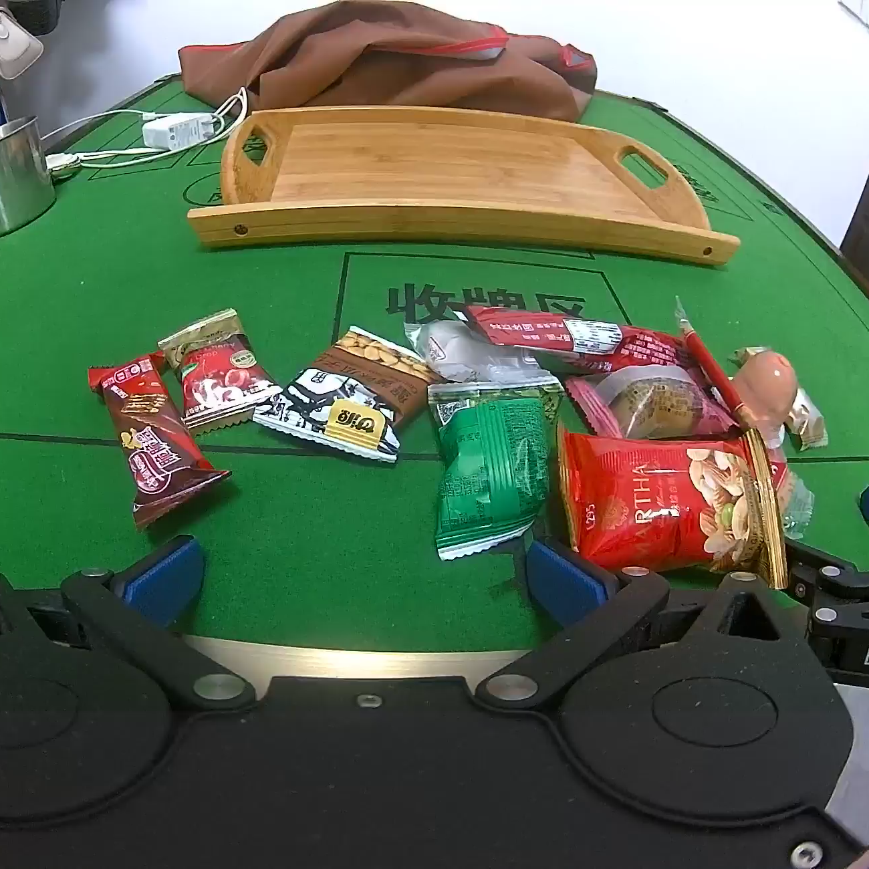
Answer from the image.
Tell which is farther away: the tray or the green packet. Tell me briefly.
The tray, it's more distant.

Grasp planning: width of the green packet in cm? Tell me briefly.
My estimate is 3.5 cm.

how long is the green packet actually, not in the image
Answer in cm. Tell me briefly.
It comes to about 5.0 cm.

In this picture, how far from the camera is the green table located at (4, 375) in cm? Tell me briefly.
21.6 cm.

